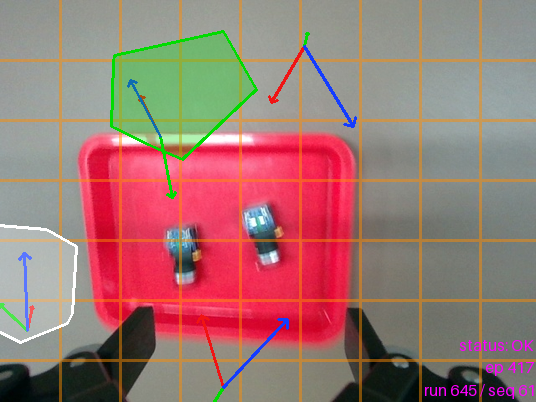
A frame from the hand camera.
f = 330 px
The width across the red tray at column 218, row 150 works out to 0.335 m.
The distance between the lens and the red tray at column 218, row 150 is 0.402 m.
